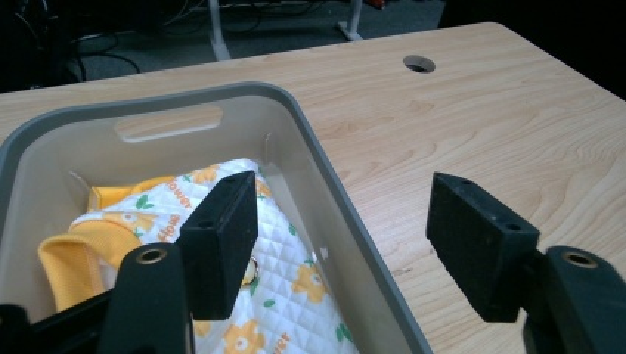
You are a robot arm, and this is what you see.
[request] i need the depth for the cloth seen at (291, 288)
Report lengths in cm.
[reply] 21.6
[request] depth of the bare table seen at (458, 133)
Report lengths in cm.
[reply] 38.7
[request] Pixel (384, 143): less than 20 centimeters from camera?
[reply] No
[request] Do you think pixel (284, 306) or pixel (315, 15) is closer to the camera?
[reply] pixel (284, 306)
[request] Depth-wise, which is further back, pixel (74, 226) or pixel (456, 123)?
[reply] pixel (456, 123)
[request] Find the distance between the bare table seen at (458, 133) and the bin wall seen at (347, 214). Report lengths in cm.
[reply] 25.8
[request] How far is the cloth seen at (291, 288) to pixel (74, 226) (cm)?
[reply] 14.4
